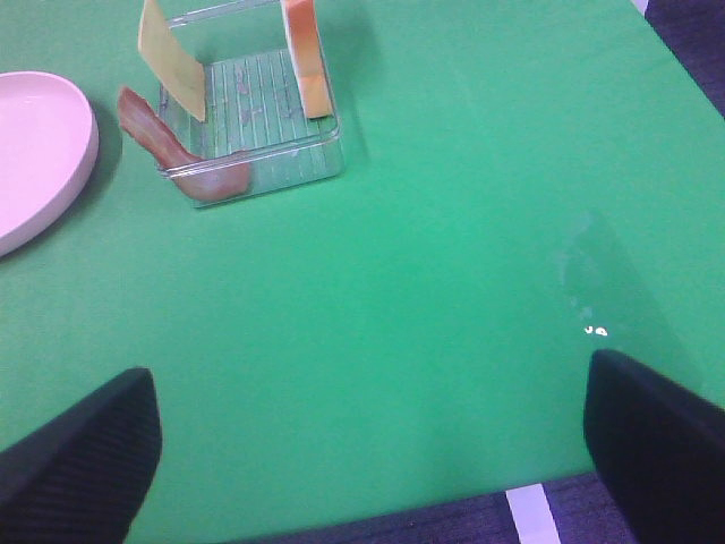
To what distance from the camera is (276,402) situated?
340mm

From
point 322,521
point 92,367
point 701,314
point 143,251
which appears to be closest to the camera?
point 322,521

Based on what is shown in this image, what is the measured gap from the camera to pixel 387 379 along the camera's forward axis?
0.34m

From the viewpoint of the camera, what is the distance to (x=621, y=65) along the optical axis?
1.498 feet

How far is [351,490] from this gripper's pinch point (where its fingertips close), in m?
0.21

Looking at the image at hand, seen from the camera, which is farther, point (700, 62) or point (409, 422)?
point (700, 62)

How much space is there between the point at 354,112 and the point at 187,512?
31.3 cm

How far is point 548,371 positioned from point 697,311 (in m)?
0.10

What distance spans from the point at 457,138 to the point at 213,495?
0.30 meters

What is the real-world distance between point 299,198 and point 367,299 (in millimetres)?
103

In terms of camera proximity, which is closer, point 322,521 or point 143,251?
point 322,521

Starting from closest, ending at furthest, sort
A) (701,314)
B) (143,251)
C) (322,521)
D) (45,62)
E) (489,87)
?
1. (322,521)
2. (701,314)
3. (143,251)
4. (489,87)
5. (45,62)

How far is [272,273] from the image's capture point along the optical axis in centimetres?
39.1

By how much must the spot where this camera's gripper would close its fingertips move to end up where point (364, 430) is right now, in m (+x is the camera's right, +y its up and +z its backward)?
(0.001, -0.070, -0.204)

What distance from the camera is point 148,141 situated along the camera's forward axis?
0.39 metres

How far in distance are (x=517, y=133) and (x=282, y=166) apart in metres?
0.18

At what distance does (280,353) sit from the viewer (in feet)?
1.17

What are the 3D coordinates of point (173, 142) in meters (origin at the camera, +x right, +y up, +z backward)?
(-0.133, 0.077, -0.400)

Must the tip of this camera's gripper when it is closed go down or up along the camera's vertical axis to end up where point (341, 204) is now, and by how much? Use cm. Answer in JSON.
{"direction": "up", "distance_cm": 6.6}

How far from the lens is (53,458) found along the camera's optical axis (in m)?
0.08

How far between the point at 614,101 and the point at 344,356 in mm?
285

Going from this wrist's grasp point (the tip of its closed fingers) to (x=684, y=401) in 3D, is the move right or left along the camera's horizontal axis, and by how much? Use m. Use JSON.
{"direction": "right", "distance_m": 0.052}

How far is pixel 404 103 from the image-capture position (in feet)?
1.53

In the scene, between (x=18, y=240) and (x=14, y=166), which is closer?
(x=18, y=240)

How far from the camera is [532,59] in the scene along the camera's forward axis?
474 millimetres

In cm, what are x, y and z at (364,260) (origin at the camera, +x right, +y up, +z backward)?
(0.1, -0.5, -38.7)

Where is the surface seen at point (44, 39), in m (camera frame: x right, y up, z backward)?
(-0.324, 0.217, -0.583)
